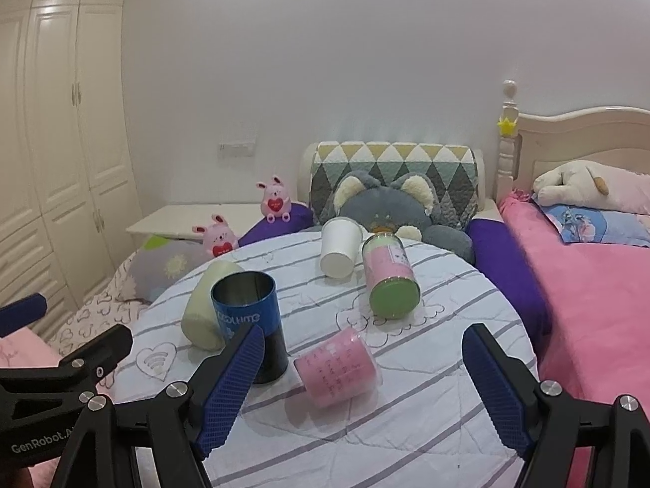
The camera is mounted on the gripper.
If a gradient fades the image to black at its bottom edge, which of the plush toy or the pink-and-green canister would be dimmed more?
the pink-and-green canister
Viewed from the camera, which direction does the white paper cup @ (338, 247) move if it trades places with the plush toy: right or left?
right
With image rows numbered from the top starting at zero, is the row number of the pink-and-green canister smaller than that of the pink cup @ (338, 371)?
yes
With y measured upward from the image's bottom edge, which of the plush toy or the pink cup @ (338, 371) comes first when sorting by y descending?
the plush toy
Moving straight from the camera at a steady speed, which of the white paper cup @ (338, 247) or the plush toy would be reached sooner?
the white paper cup
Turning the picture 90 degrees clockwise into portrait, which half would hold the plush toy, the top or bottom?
bottom
